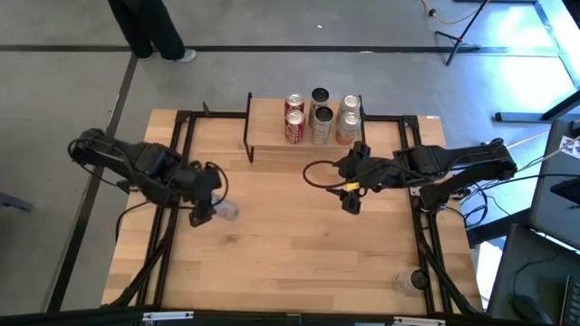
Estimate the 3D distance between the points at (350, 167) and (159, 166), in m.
0.411
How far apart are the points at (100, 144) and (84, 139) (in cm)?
4.5
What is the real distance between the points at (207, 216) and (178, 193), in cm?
8.7
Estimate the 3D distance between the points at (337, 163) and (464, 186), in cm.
35.9
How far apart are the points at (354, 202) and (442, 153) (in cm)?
21.6
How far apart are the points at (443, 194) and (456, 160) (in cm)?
30.5
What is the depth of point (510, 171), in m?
0.656
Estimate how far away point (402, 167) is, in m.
0.598
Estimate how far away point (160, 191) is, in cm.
90.6
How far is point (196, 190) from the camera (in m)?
0.611
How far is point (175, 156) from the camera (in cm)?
62.9
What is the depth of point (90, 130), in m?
0.659
